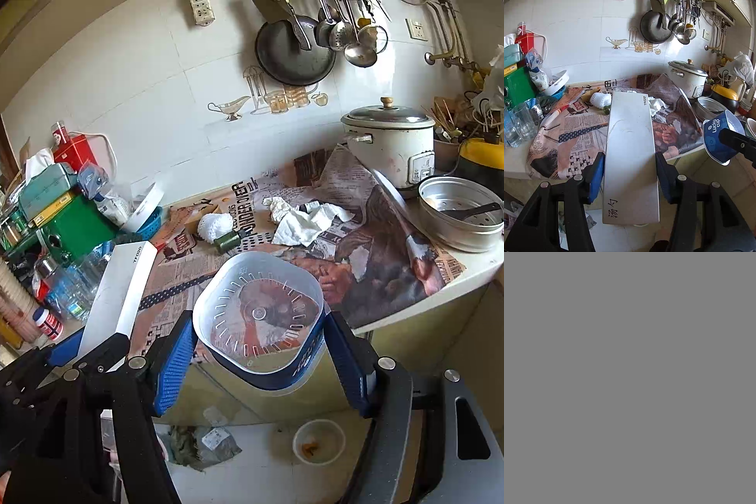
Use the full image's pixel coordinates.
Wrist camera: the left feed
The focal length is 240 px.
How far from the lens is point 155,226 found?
2.300ft

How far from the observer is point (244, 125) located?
0.652m

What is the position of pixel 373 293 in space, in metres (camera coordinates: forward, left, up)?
(0.335, -0.189, -0.064)

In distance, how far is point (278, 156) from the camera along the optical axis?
71.3cm

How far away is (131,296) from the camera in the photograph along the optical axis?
0.175m

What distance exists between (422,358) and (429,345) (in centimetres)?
7.8

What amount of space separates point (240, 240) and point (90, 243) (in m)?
0.455

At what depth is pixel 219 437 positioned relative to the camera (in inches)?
30.15

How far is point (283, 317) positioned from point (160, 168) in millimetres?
756

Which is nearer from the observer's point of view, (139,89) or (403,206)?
(403,206)

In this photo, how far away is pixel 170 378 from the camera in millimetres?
73

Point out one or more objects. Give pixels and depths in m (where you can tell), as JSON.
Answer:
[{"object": "newspaper-covered counter", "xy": [394, 271], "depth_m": 0.349}, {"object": "metal steamer pot", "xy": [463, 236], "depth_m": 0.307}, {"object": "green box", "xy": [72, 229], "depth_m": 0.528}, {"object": "rice cooker", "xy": [394, 143], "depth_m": 0.408}, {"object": "small dark bottle", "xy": [310, 205], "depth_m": 0.546}, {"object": "yellow-lidded pot", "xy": [492, 167]}]

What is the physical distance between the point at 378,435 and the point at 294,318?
0.224 feet

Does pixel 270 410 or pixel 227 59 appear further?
pixel 270 410

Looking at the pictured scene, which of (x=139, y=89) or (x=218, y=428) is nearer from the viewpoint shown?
(x=139, y=89)

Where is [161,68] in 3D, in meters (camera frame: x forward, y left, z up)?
(0.521, 0.275, 0.548)

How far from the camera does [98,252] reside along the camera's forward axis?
57.4cm

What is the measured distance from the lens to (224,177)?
750 millimetres
